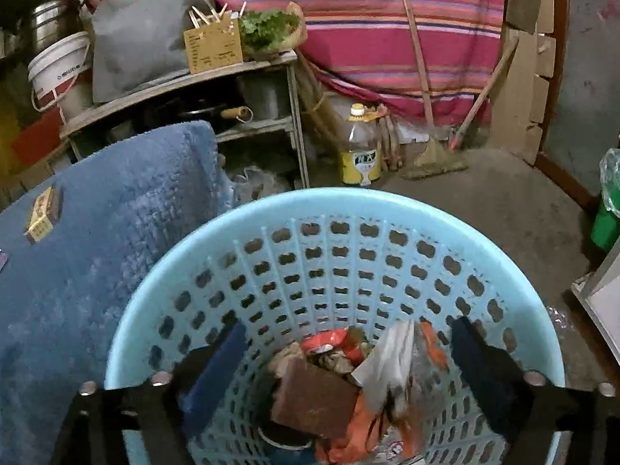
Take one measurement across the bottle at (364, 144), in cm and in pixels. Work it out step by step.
True span ≈ 11.6 cm
Opposite edges: (347, 144), (378, 144)
Apparent span = 378 - 347 = 31 px
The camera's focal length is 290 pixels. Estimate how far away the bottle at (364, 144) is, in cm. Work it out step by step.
Depth = focal length * true span / apparent span = 290 * 11.6 / 31 = 108.5 cm
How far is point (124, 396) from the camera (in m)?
0.056
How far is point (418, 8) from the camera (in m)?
0.915
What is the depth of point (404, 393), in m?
0.231
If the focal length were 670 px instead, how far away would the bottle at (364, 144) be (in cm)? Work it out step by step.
Depth = focal length * true span / apparent span = 670 * 11.6 / 31 = 250.7 cm
